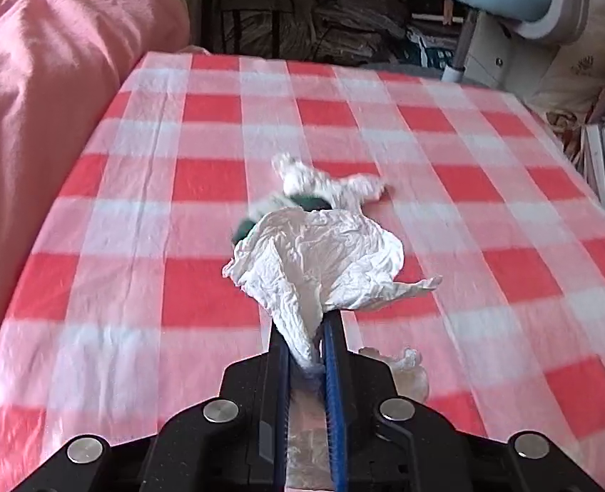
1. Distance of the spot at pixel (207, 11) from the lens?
approximately 121.3 cm
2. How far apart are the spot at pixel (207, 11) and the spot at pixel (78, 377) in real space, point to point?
approximately 130.0 cm
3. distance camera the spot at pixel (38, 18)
approximately 41.7 cm
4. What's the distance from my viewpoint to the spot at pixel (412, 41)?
approximately 143.3 cm
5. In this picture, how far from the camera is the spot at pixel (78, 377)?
approximately 20.1 cm
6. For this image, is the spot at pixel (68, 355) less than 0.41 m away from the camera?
yes
